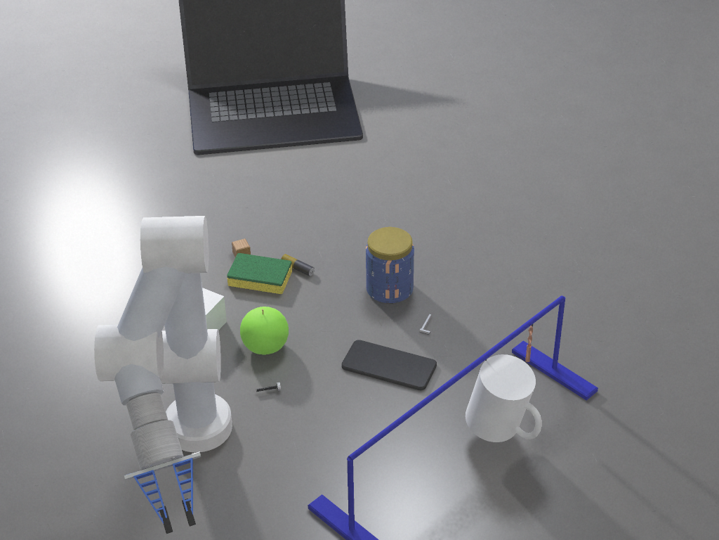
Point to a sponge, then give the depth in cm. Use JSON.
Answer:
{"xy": [259, 273], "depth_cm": 239.1}

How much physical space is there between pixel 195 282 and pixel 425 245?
680 millimetres

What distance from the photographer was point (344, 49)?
288.5cm

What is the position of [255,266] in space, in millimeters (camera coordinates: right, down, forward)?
(-189, -6, 2405)

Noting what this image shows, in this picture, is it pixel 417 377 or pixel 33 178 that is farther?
pixel 33 178

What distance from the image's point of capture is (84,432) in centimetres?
213.9

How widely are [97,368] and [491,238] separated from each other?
0.90m

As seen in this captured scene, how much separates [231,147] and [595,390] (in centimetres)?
95.0

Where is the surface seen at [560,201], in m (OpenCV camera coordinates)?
(0.391, -0.133, 2.583)

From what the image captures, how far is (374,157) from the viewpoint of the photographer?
2699 millimetres

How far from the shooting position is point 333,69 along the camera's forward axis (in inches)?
114.24

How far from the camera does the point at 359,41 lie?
304.5 cm

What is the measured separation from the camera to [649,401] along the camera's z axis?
85.68 inches

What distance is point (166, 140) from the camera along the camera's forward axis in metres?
2.75

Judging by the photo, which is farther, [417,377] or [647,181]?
[647,181]

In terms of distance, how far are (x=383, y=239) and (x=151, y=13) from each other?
1.13 m

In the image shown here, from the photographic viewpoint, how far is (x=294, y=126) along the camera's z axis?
9.077ft

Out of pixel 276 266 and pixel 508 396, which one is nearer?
pixel 508 396

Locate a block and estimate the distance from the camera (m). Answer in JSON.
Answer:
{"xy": [241, 247], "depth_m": 2.446}
